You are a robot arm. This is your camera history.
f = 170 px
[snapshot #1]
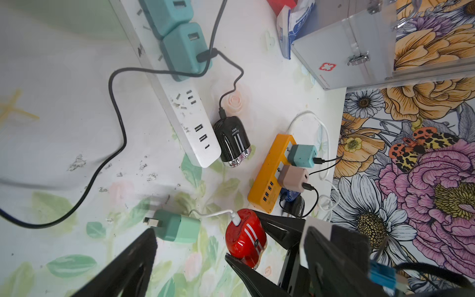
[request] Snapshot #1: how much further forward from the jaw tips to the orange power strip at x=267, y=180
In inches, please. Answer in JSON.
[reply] {"value_in": 7.8}
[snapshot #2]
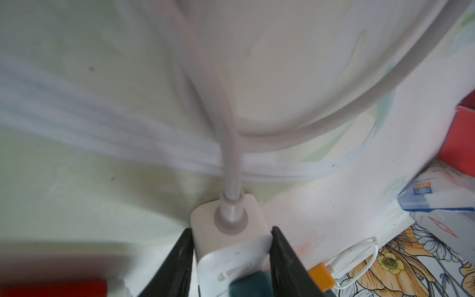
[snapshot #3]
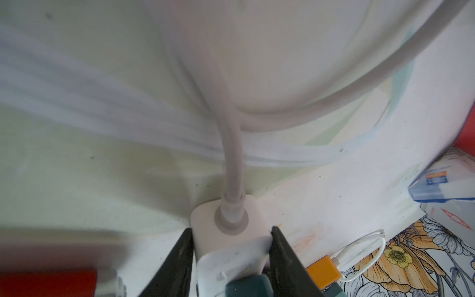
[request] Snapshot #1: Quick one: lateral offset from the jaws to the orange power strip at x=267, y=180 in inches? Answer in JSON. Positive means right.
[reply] {"right_in": 2.7}
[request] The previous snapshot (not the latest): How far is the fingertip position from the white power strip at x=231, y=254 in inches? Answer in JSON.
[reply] {"value_in": 0.5}
